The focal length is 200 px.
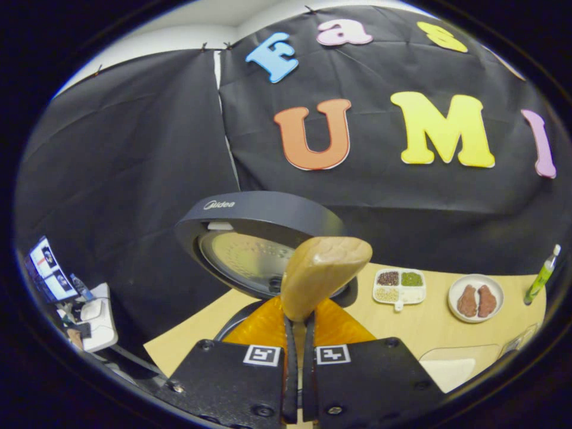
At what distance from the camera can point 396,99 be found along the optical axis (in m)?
0.47

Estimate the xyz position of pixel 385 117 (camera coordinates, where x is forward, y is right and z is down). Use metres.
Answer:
(0.517, 0.337, -0.386)

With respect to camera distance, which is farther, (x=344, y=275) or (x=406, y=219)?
(x=406, y=219)

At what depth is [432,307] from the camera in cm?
34.3

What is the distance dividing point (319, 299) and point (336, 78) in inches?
31.34

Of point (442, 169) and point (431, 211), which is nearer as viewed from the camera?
point (442, 169)

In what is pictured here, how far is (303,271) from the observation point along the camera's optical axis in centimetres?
8.1

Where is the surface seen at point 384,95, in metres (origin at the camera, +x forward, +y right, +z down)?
(0.481, 0.338, -0.483)

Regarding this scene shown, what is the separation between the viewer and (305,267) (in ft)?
0.26

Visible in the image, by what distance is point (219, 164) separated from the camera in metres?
0.88

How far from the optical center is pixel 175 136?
73.5 centimetres

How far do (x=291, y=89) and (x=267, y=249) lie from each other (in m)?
0.77

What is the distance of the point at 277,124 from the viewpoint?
73.9 centimetres

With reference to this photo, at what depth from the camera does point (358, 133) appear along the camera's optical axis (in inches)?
23.24

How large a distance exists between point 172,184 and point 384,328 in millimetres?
1051

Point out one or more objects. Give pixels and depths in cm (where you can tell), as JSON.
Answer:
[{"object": "spoon", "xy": [325, 269], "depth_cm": 7.7}, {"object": "clear tray", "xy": [450, 366]}, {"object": "lid", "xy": [253, 238]}, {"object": "green bottle", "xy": [540, 277]}]

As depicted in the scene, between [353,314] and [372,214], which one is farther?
[372,214]

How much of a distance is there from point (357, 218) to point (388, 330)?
47.6 cm
